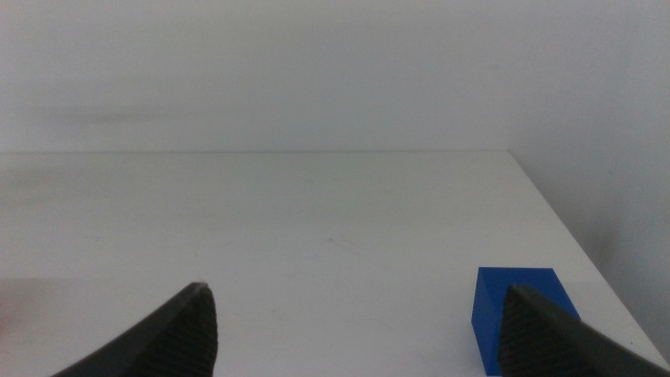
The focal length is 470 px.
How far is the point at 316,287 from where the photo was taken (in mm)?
395

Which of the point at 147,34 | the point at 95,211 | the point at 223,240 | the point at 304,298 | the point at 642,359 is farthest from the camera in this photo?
the point at 147,34

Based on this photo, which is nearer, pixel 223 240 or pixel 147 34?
pixel 223 240

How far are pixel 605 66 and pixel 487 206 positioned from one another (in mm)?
256

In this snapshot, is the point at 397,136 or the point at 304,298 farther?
the point at 397,136

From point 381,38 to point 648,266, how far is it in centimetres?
41.6

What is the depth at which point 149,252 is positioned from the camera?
0.440m

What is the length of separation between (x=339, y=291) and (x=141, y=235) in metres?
0.212

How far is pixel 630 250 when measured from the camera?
59.5 centimetres

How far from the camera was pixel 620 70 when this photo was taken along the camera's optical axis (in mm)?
593

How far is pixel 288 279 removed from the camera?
405 millimetres

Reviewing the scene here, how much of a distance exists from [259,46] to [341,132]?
15.1cm

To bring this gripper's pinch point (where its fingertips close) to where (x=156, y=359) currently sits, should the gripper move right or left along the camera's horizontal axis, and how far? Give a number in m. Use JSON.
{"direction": "left", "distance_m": 0.039}

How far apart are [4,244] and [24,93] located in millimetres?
257

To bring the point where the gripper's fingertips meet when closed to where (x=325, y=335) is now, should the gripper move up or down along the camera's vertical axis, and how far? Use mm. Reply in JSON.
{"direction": "down", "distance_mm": 77}

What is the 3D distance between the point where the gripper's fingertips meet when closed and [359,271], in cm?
29.8

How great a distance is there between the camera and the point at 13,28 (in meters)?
0.582

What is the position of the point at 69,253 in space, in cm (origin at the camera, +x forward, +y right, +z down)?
(43.9, -24.5, 6.1)

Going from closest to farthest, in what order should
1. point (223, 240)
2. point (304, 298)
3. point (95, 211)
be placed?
1. point (304, 298)
2. point (223, 240)
3. point (95, 211)

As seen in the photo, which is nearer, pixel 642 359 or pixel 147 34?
pixel 642 359

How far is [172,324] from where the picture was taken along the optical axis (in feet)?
0.305

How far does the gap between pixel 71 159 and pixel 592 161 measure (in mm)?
692

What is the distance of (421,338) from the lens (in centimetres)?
34.3

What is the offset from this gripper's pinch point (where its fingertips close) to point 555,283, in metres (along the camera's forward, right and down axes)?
(0.189, 0.135, 0.030)

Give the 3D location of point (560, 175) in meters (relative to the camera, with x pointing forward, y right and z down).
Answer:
(0.654, 0.309, -0.017)

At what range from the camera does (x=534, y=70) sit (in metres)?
0.595

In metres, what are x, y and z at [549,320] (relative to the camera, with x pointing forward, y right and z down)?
(0.094, 0.042, 0.026)
